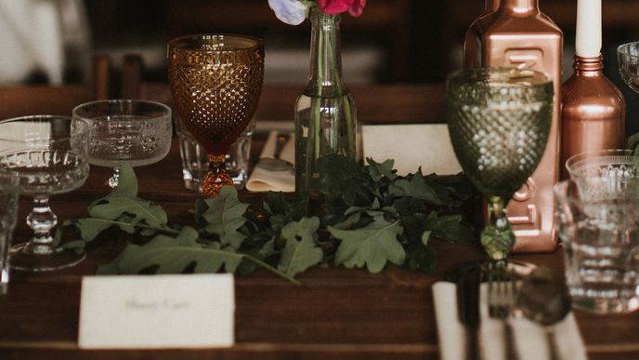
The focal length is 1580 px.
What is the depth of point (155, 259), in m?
1.26
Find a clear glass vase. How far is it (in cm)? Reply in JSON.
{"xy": [322, 113], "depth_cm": 140.3}
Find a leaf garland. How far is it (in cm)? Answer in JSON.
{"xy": [278, 233], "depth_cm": 133.0}
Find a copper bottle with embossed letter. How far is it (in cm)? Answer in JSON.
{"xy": [528, 52], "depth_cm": 131.9}
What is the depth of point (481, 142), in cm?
124.2
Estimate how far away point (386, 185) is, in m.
1.39
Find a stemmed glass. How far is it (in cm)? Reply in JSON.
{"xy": [498, 139], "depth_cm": 123.9}
